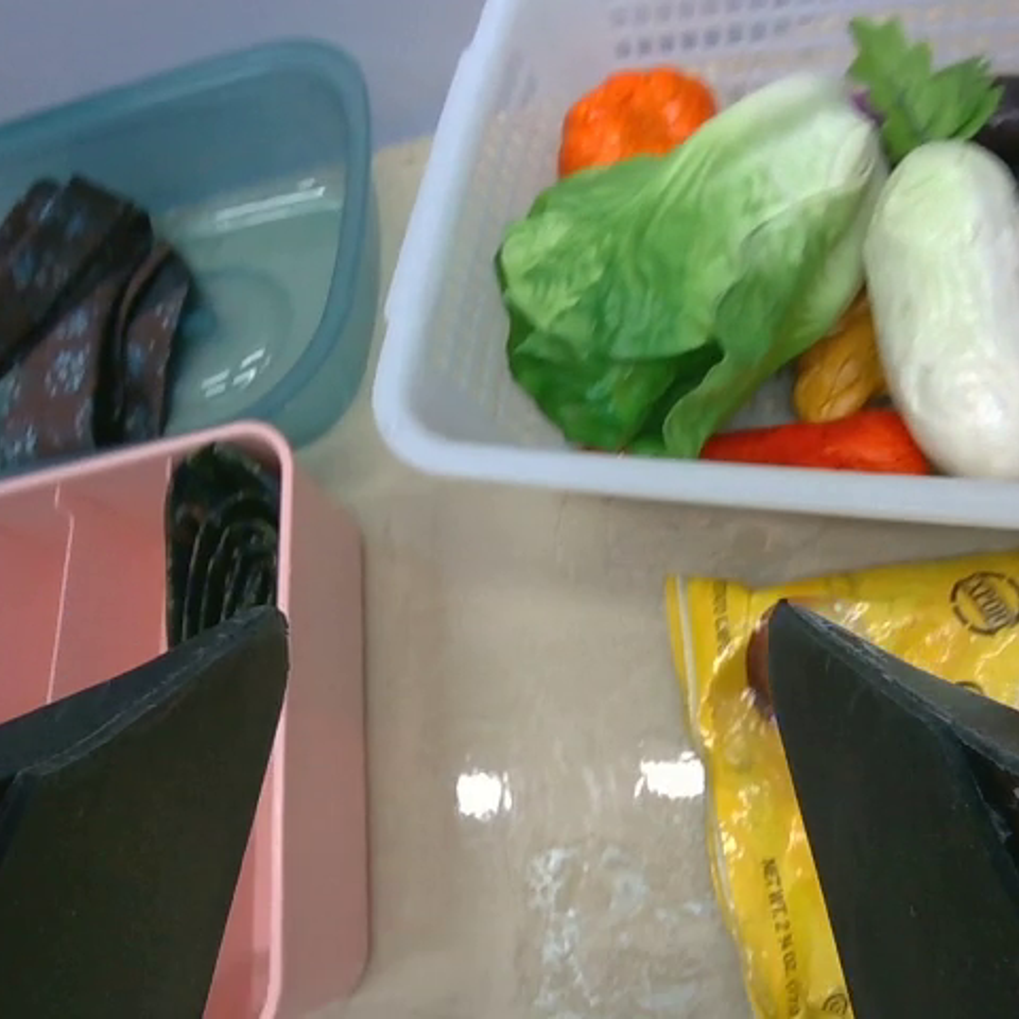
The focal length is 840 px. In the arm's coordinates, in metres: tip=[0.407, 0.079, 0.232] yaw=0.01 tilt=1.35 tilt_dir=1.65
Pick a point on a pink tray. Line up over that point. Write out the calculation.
Pink tray: at (15, 593)
Where the gripper would land: (688, 795)
Error right in the image ≈ -0.307 m
Error up in the image ≈ 0.099 m
Image right, in the arm's axes = (cos(yaw), sin(yaw)) = (cos(0.01), sin(0.01)) = (1.000, 0.010)
Image up, in the arm's axes = (-sin(yaw), cos(yaw)) = (-0.010, 1.000)
Move = error right × image right + error up × image up = -0.307 × (1.000, 0.010) + 0.099 × (-0.010, 1.000) = (-0.308, 0.096) m
Goal = tip + move = (0.407, 0.079) + (-0.308, 0.096) = (0.099, 0.175) m
Distance to move = √((-0.308)² + 0.096²) = 0.323 m
Lined up before the move (within 0.02 m)? 0.323 ≥ 0.02, so no
